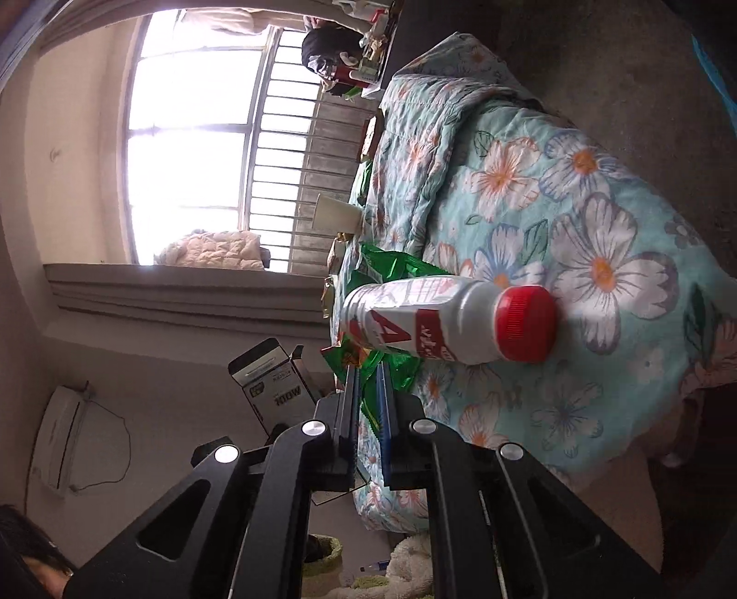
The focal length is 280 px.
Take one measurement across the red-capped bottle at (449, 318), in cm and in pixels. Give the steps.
Physical span: about 4.9 cm
Edge pixels: (445, 361), (454, 275)
Span in pixels = sqrt((454 - 445)^2 + (361 - 275)^2) = 86 px
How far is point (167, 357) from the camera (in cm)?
132.0
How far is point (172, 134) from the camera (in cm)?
173.8
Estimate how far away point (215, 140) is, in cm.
189.0
